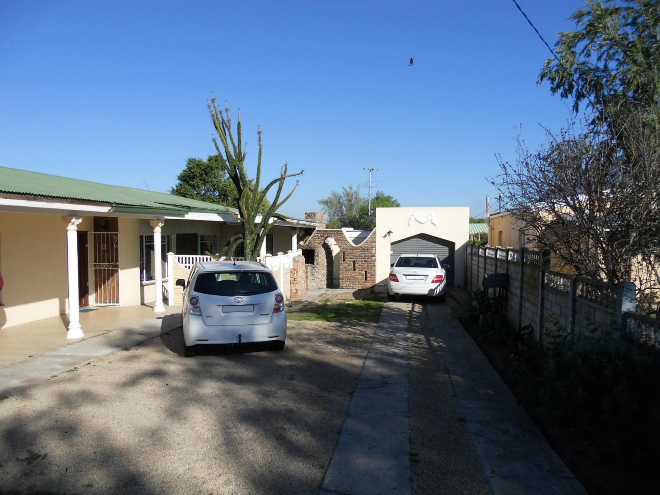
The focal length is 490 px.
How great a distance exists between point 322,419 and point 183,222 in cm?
1222

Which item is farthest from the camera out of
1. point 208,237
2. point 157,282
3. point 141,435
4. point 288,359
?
point 208,237

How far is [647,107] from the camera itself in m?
9.04

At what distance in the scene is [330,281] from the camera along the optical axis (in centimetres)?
2220

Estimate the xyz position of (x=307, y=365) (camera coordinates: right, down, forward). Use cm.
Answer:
(-35, 182, 762)

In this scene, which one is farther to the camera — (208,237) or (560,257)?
(208,237)

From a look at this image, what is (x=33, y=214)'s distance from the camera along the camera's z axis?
1070 cm

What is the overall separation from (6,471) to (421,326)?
8.67m

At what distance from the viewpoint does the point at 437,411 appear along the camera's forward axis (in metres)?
5.68

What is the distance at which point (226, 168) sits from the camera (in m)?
14.2

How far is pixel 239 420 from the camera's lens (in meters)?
5.28

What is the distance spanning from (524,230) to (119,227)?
978cm

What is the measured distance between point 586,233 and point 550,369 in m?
2.50

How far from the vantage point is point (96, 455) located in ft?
14.6

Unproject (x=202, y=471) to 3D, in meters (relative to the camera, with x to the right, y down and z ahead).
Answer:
(-1.07, 1.89, 4.16)

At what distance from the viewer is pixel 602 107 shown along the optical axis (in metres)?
9.88

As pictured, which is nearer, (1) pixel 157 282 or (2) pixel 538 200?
(2) pixel 538 200

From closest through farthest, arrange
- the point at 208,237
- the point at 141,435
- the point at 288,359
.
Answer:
the point at 141,435 < the point at 288,359 < the point at 208,237

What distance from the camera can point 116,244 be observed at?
42.0 feet

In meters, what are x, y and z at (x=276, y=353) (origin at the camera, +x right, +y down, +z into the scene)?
(-0.91, 1.79, 8.31)

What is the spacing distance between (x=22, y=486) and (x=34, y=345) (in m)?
5.30

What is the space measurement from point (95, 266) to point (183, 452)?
9684mm

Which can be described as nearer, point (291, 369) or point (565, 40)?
point (291, 369)
